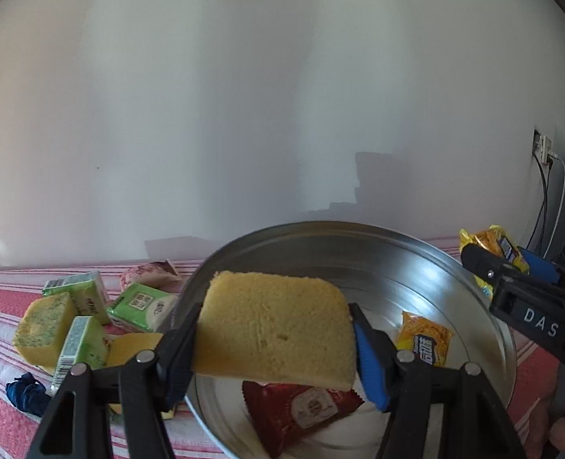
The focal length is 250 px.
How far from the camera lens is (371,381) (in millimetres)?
67

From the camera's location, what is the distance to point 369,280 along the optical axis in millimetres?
245

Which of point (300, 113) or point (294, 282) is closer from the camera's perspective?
point (294, 282)

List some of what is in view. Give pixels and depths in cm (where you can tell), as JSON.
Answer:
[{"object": "round metal tin", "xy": [465, 305], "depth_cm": 19.6}, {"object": "dark blue scrap", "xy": [24, 391]}, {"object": "red snack packet", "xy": [303, 409]}, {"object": "green-speckled sponge", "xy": [42, 328]}, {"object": "pink packet", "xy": [149, 276], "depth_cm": 22.9}, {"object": "small yellow cracker packet", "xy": [424, 342], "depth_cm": 17.0}]

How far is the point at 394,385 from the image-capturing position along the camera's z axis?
0.194 feet

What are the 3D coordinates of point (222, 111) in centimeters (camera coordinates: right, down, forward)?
(-6.2, -12.3, 23.2)

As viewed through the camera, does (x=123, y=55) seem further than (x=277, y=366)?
Yes

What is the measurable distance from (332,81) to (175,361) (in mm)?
276

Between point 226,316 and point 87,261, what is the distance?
0.32 meters

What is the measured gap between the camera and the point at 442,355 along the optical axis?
0.16 metres

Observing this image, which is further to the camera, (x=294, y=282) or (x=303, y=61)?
(x=303, y=61)

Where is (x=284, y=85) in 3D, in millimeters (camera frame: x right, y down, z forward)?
(3, -151, 228)

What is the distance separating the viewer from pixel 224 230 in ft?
0.97

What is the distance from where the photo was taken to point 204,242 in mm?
298

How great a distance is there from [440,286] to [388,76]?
0.801 ft

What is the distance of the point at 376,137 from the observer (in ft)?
0.88

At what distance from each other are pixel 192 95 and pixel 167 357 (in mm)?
243

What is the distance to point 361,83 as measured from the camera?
23.4 centimetres
